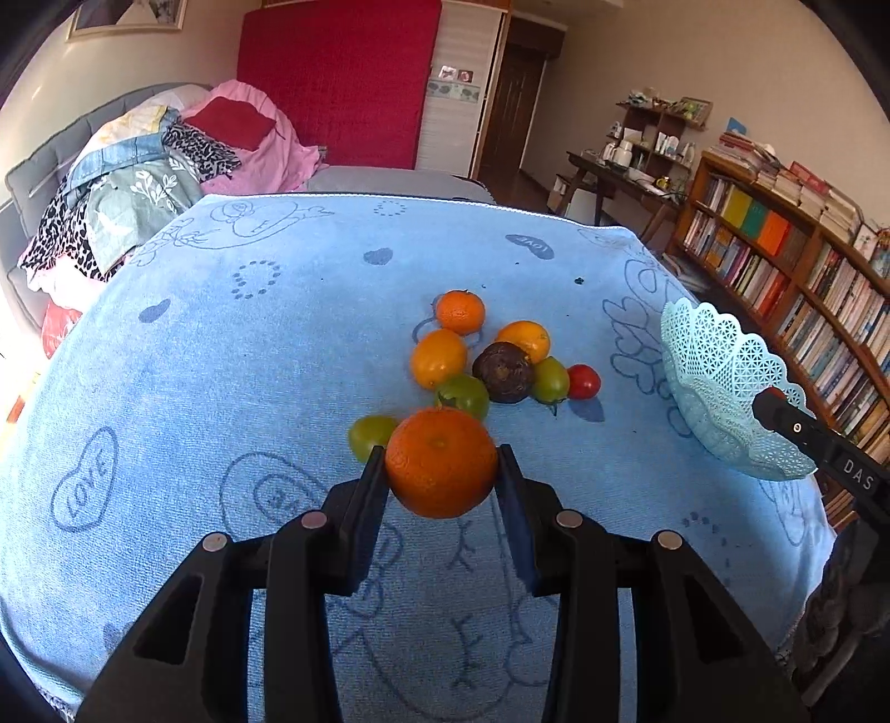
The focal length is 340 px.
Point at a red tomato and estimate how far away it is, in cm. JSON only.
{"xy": [583, 381], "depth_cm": 23.0}
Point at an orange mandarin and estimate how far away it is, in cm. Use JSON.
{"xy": [441, 461], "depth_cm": 10.0}
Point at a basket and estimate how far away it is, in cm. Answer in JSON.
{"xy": [717, 383], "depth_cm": 28.1}
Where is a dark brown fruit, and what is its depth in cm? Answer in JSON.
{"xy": [503, 371], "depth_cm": 21.9}
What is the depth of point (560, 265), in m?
0.40
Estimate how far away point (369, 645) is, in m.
0.11
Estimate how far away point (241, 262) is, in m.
0.30
